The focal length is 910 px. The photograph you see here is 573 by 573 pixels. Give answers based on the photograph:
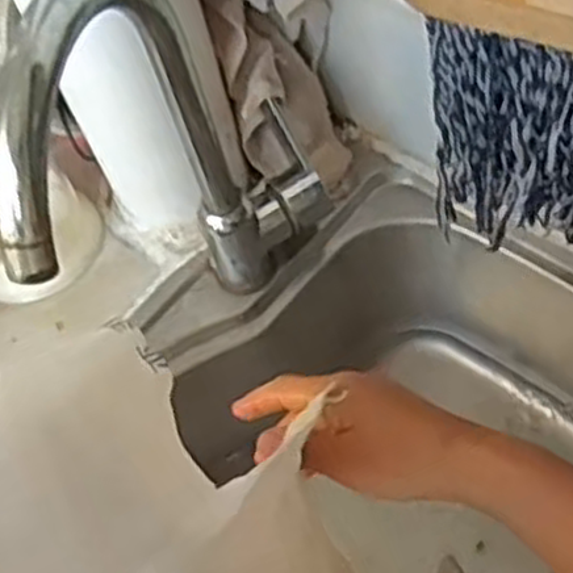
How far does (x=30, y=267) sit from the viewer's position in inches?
16.94

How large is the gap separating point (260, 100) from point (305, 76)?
58 millimetres

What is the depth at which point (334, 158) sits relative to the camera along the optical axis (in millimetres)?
754

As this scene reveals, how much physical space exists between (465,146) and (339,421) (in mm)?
206

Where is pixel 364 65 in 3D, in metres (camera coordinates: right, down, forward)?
(0.062, -0.165, 0.714)

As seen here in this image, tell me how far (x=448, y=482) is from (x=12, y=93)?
0.266 m

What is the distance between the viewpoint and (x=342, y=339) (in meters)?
0.868

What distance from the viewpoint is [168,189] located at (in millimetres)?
716

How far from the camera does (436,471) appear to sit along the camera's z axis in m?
0.442

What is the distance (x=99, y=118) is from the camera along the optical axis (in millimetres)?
685

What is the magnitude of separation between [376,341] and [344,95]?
22.9 cm

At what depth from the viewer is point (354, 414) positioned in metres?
0.462

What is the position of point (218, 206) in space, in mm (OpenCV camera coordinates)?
(-44, -52, 647)

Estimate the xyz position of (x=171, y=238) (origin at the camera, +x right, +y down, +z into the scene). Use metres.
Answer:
(-0.088, -0.035, 0.749)

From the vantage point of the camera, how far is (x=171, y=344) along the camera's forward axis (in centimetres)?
70.3

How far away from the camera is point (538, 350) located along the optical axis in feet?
2.493

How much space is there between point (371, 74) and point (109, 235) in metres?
0.243

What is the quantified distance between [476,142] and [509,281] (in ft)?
0.636
